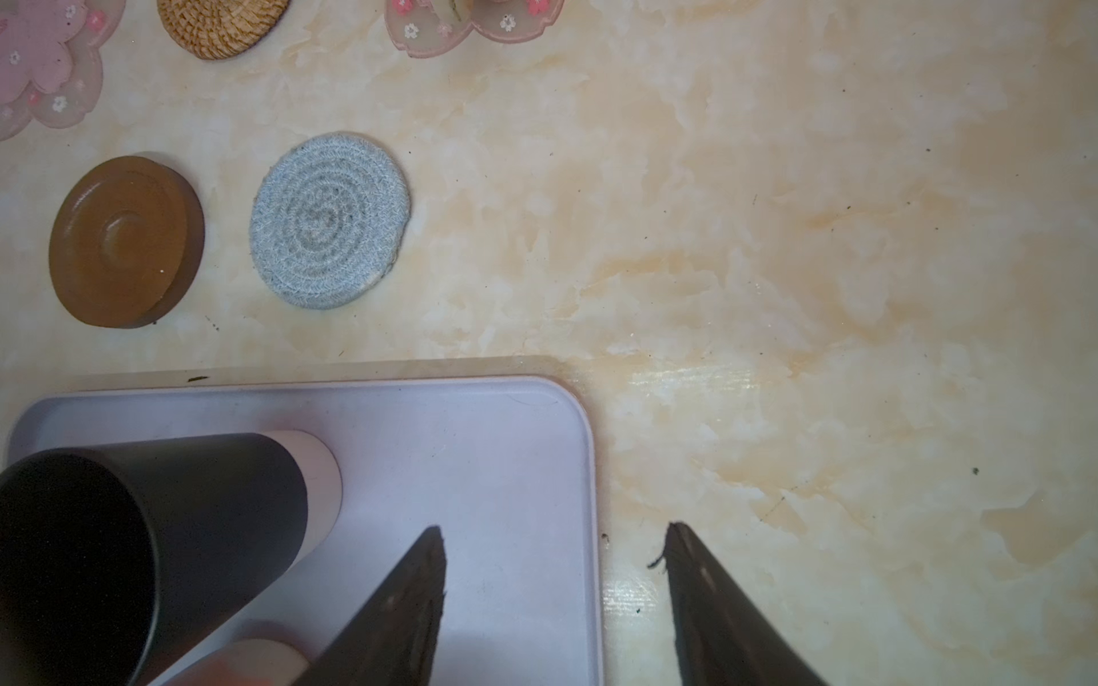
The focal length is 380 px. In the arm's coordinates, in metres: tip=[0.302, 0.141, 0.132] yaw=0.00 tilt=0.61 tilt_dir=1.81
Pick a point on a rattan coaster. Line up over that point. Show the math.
Rattan coaster: pixel (215, 30)
Where the gripper would land: (583, 456)
Error right in the image ≈ -0.254 m
Error up in the image ≈ 0.265 m
Image right, in the arm's axes = (cos(yaw), sin(yaw)) = (cos(0.00), sin(0.00)) = (1.000, 0.000)
Image up, in the arm's axes = (-sin(yaw), cos(yaw)) = (0.000, 1.000)
Move = error right · image right + error up · image up = -0.254 · (1.000, 0.000) + 0.265 · (0.000, 1.000) = (-0.254, 0.265) m
New position = tip + move = (0.302, 0.141) + (-0.254, 0.265) = (0.048, 0.406) m
Length of the move = √((-0.254)² + 0.265²) = 0.367 m
Lined up already (within 0.02 m)? 0.367 ≥ 0.02, so no
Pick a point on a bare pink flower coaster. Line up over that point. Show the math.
Bare pink flower coaster: pixel (425, 27)
Where the gripper would land: (583, 456)
Error right in the image ≈ -0.101 m
Error up in the image ≈ 0.253 m
Image right, in the arm's axes = (cos(yaw), sin(yaw)) = (cos(0.00), sin(0.00)) = (1.000, 0.000)
Image up, in the arm's axes = (-sin(yaw), cos(yaw)) = (0.000, 1.000)
Move = error right · image right + error up · image up = -0.101 · (1.000, 0.000) + 0.253 · (0.000, 1.000) = (-0.101, 0.253) m
New position = tip + move = (0.302, 0.141) + (-0.101, 0.253) = (0.201, 0.394) m
Length of the move = √((-0.101)² + 0.253²) = 0.272 m
Lined up already (within 0.02 m)? 0.272 ≥ 0.02, so no
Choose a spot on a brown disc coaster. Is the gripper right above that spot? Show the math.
Brown disc coaster: pixel (127, 236)
Where the gripper would land: (583, 456)
Error right in the image ≈ -0.308 m
Error up in the image ≈ 0.129 m
Image right, in the arm's axes = (cos(yaw), sin(yaw)) = (cos(0.00), sin(0.00)) = (1.000, 0.000)
Image up, in the arm's axes = (-sin(yaw), cos(yaw)) = (0.000, 1.000)
Move = error right · image right + error up · image up = -0.308 · (1.000, 0.000) + 0.129 · (0.000, 1.000) = (-0.308, 0.129) m
New position = tip + move = (0.302, 0.141) + (-0.308, 0.129) = (-0.006, 0.270) m
Length of the move = √((-0.308)² + 0.129²) = 0.334 m
Lined up (within 0.02 m)? 0.334 ≥ 0.02, so no
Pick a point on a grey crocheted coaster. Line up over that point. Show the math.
Grey crocheted coaster: pixel (333, 206)
Where the gripper would land: (583, 456)
Error right in the image ≈ -0.156 m
Error up in the image ≈ 0.140 m
Image right, in the arm's axes = (cos(yaw), sin(yaw)) = (cos(0.00), sin(0.00)) = (1.000, 0.000)
Image up, in the arm's axes = (-sin(yaw), cos(yaw)) = (0.000, 1.000)
Move = error right · image right + error up · image up = -0.156 · (1.000, 0.000) + 0.140 · (0.000, 1.000) = (-0.156, 0.140) m
New position = tip + move = (0.302, 0.141) + (-0.156, 0.140) = (0.146, 0.281) m
Length of the move = √((-0.156)² + 0.140²) = 0.210 m
Lined up already (within 0.02 m)? 0.210 ≥ 0.02, so no
